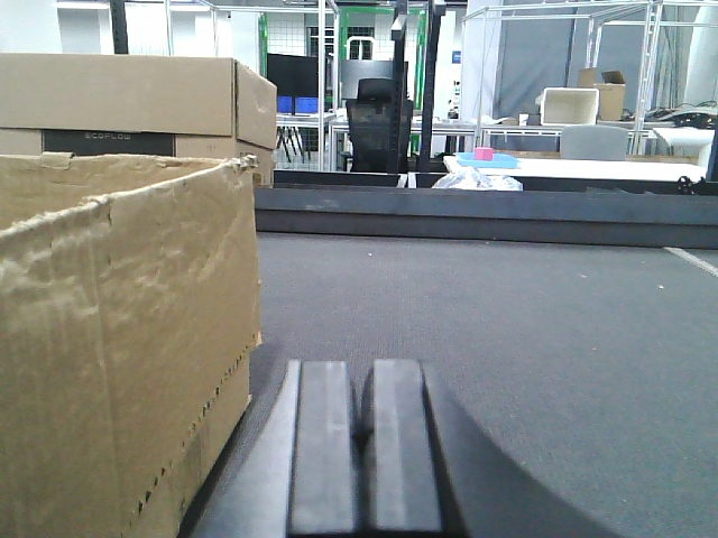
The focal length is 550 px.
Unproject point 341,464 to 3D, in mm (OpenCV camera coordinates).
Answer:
(-2, 31, 80)

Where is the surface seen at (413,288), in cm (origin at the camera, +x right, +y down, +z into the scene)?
(7.0, 4.8, 70.6)

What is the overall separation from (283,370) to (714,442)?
335mm

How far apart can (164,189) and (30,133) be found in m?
0.882

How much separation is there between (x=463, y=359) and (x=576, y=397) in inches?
4.01

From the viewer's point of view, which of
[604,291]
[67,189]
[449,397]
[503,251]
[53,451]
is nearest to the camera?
[449,397]

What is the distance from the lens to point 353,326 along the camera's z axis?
587 millimetres

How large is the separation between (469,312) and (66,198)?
0.417 meters

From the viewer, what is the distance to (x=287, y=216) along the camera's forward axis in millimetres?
954

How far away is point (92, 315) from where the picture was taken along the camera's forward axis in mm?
198

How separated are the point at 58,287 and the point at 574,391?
0.410 meters

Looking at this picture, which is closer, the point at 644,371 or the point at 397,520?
the point at 397,520

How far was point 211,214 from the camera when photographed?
31.8cm

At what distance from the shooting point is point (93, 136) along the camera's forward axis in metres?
0.970

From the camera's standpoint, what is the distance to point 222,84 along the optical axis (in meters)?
0.942

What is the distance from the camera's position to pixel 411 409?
0.093 meters

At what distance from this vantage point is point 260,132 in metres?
1.080

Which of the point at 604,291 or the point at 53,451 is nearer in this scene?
the point at 53,451

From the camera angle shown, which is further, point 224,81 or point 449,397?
point 224,81

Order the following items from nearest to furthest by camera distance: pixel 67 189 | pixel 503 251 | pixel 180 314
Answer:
pixel 180 314 → pixel 67 189 → pixel 503 251

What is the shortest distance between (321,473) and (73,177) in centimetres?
40.6

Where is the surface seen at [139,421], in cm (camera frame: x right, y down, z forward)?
(-9.3, 7.3, 23.7)

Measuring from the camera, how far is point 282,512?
2.79 inches
